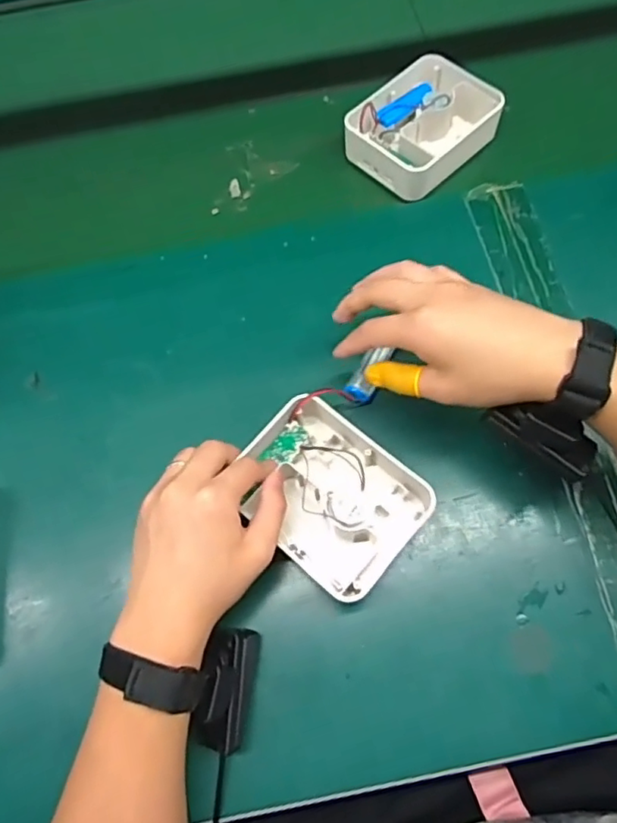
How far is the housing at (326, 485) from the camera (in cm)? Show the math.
Edges: (254, 438), (398, 554)
True size ~ 13.3 cm
Size in the image = sqrt((398 - 254)**2 + (554 - 438)**2) = 185 px
Focal length ~ 580 px
Depth = focal length * true size / size in the image = 580 * 13.3 / 185 = 41.7 cm
